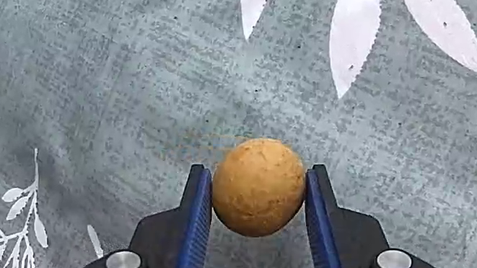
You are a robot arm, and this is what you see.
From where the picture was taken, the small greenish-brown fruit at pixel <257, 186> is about 11.2cm away.
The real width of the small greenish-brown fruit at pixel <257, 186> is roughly 2.5cm.
